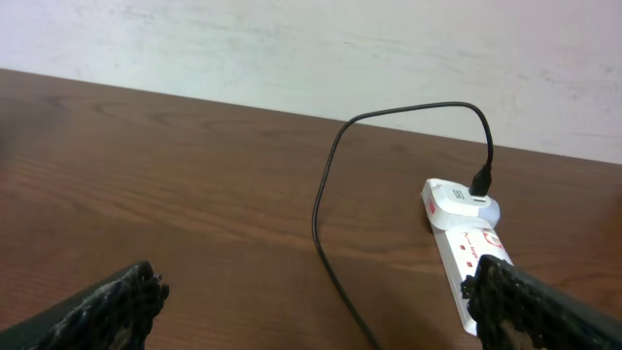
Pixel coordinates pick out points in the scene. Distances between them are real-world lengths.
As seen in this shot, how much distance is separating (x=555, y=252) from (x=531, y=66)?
1.053 ft

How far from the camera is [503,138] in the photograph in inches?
23.31

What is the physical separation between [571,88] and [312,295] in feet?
1.87

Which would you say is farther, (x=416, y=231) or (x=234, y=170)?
(x=234, y=170)

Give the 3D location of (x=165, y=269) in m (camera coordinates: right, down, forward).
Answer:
(-0.130, 0.088, 0.287)

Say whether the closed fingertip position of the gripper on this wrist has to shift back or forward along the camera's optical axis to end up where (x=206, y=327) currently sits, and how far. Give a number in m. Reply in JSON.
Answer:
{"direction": "forward", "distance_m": 0.150}

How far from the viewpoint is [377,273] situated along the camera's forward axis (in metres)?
0.31

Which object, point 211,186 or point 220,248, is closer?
point 220,248

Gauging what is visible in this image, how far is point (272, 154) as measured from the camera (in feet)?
1.57

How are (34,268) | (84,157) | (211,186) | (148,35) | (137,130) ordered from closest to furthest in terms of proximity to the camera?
(34,268) → (211,186) → (84,157) → (137,130) → (148,35)

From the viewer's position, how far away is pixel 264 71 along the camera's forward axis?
1.930 ft

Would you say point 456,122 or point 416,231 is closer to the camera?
point 416,231

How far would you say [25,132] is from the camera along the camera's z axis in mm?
472

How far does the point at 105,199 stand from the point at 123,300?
0.34 metres

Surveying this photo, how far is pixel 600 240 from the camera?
395 mm

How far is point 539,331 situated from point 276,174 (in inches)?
15.02

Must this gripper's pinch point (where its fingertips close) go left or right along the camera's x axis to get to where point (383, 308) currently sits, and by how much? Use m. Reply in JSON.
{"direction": "right", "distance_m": 0.066}

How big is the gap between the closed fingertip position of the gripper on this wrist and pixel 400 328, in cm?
20.6

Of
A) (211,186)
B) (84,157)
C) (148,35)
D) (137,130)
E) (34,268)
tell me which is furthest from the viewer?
(148,35)

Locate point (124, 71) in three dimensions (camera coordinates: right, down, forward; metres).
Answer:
(-0.367, -0.204, 0.627)

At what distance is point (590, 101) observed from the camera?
536 mm

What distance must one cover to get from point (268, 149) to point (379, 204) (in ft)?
0.64

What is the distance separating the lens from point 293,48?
1.833 ft

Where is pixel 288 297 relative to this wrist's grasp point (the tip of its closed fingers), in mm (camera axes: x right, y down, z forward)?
(-17, 73, 180)

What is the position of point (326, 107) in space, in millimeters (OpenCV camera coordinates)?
(35, -127, 609)

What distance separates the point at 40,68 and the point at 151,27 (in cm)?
28.2

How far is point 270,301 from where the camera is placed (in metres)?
0.27
